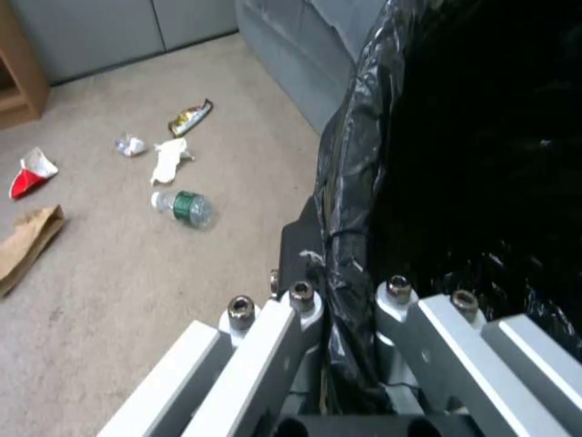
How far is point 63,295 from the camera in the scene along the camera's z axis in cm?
64.7

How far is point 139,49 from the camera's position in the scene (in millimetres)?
1484

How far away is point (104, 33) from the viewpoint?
1.390 metres

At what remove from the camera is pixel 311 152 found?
87.3 centimetres

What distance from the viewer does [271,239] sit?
67.9 cm

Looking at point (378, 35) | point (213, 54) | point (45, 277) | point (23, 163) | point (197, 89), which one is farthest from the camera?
point (213, 54)

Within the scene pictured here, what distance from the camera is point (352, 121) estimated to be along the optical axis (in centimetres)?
11.0

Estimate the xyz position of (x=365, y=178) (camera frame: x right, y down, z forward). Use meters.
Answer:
(0.027, -0.012, 0.106)

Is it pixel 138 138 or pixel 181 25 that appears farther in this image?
pixel 181 25

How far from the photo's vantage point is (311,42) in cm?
70.8

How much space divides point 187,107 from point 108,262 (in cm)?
60.3

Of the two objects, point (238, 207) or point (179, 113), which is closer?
point (238, 207)

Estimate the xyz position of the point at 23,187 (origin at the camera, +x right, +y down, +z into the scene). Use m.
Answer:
(-0.794, -0.082, 0.878)

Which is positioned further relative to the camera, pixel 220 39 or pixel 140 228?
pixel 220 39

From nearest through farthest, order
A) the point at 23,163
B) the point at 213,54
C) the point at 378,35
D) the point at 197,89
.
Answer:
1. the point at 378,35
2. the point at 23,163
3. the point at 197,89
4. the point at 213,54

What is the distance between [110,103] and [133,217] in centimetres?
68.2

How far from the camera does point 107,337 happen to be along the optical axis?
1.869 ft

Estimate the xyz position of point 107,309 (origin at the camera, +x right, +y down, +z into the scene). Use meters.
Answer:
(-0.380, 0.131, 0.613)

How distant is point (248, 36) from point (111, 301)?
1.152 m

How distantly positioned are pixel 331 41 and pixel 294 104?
42.7cm

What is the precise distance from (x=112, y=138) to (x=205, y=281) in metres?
0.704

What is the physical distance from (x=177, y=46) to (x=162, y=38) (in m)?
0.077

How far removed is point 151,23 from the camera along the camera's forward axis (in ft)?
4.751
